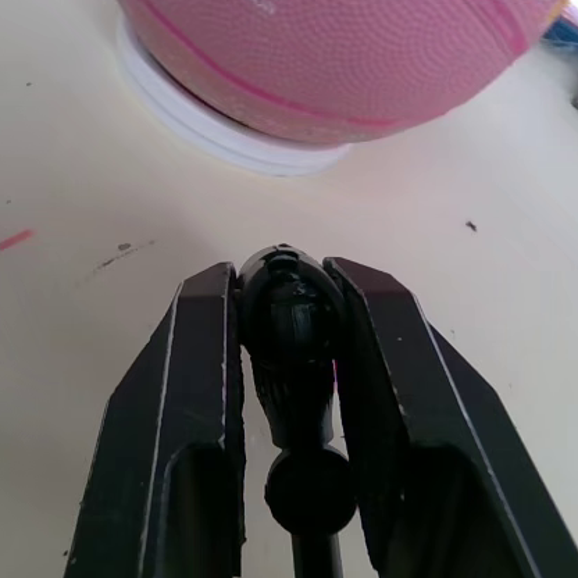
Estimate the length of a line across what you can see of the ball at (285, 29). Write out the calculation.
Real span ≈ 13.7 cm
Opposite edges: (135, 29), (545, 29)
Span in the image = 545 − 135 = 410 px
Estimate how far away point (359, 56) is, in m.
0.161
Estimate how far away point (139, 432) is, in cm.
6.1
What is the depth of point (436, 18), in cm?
15.2
